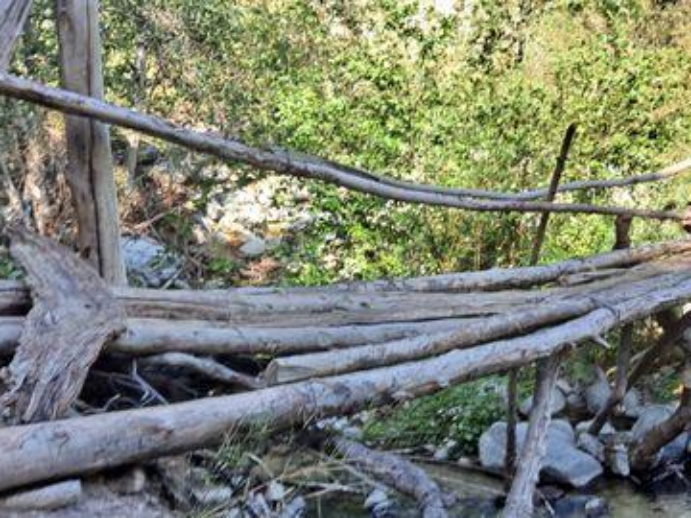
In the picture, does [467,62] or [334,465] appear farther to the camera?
[467,62]

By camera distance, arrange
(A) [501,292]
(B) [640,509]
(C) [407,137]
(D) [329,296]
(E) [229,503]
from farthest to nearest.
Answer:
(C) [407,137], (B) [640,509], (A) [501,292], (D) [329,296], (E) [229,503]

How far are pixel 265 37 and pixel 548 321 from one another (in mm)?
5012

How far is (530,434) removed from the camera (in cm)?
338

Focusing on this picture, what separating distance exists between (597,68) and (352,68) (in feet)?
6.28

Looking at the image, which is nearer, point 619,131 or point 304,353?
point 304,353

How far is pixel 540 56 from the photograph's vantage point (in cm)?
796

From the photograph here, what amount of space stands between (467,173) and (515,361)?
3594 millimetres

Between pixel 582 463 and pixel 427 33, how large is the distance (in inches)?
127

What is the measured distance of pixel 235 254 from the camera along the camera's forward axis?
7.65 meters

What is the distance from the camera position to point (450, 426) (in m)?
5.53

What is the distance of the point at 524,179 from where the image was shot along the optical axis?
23.0ft

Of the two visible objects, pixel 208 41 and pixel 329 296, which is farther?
pixel 208 41

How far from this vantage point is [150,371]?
2.41m

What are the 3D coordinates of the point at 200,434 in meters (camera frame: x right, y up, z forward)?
(-0.29, -0.36, 2.06)

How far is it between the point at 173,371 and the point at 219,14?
552 centimetres

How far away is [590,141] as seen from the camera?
7.27 meters

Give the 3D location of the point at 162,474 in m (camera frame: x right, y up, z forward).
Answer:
(-0.37, -0.44, 2.08)

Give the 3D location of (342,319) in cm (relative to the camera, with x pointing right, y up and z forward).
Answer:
(-1, -18, 308)

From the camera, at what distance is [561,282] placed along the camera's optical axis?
4.38 m

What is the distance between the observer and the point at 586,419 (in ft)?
19.0

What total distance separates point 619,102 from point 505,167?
115 centimetres

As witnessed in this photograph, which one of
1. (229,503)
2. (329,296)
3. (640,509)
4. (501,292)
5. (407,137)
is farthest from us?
(407,137)
